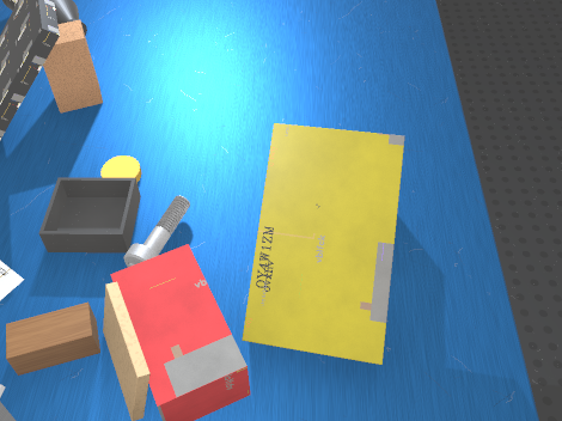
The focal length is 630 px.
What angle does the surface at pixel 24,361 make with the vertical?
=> 0 deg
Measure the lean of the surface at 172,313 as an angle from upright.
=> 90 deg
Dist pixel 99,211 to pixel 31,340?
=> 18.2 cm
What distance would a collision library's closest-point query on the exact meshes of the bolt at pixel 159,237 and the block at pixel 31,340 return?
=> 6.1 cm
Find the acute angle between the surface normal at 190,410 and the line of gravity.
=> 90 deg
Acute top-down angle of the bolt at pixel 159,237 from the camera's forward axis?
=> 24 deg
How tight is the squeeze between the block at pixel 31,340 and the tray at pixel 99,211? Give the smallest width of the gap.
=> 8.1 cm
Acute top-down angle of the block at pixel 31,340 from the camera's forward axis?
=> 73 deg
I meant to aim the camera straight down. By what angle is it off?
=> 39 deg
